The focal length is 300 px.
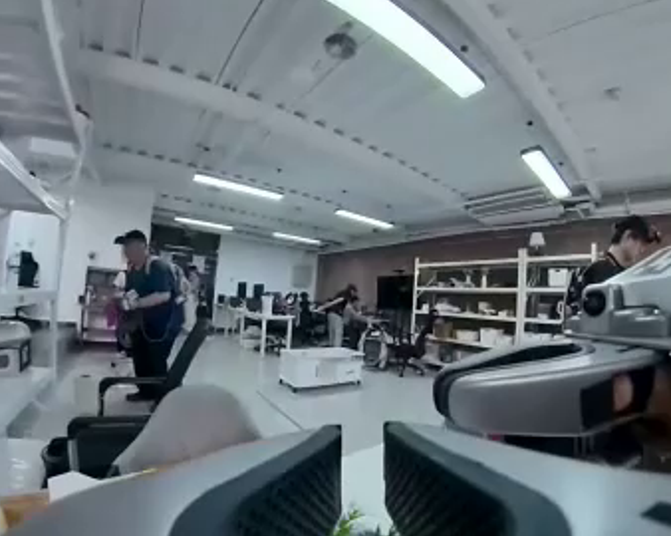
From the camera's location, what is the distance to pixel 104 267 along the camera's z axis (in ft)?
14.634

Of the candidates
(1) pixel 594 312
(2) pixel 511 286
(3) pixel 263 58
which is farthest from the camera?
(2) pixel 511 286

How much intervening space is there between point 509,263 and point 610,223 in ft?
5.284

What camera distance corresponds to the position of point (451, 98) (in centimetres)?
236.2

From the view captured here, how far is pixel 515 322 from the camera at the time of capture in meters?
3.905

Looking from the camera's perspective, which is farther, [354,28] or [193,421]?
[354,28]

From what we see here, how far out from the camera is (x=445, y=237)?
503.3 cm

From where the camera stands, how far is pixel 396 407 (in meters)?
3.096

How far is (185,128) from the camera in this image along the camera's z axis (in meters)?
3.229

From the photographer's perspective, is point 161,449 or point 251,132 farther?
point 251,132

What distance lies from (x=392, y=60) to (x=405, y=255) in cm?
363.8

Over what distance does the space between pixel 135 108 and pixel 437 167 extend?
3.675m

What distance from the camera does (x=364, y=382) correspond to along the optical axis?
3.991m

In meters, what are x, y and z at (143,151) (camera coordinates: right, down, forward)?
(-2.766, -1.682, 3.839)

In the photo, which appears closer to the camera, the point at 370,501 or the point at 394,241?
the point at 370,501

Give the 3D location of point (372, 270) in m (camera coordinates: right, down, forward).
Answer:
(0.682, 0.053, 5.526)

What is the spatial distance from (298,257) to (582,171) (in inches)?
182.20

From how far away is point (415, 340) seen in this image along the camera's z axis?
4832 mm

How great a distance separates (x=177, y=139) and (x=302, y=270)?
10.031 feet

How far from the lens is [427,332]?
4683 millimetres

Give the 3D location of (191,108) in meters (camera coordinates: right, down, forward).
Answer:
(-1.531, -1.692, 2.845)

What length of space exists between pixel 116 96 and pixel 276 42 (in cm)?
192.5

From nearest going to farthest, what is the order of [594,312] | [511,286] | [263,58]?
1. [594,312]
2. [263,58]
3. [511,286]
